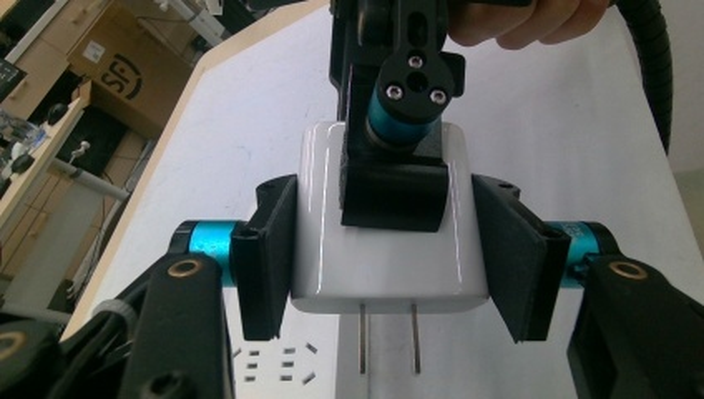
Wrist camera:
The spot at (316, 60) vs the spot at (67, 220), which is nearer the lens? Answer in a sentence.
From the camera's viewpoint, the closer of the spot at (316, 60) and the spot at (67, 220) is the spot at (316, 60).
Out of the spot at (155, 80) and the spot at (234, 200), which one is the farther away? Answer in a sentence.
In this photo, of the spot at (155, 80) and the spot at (234, 200), the more distant one is the spot at (155, 80).
I need to know: is the spot at (392, 90) over 67mm from the camera?
Yes
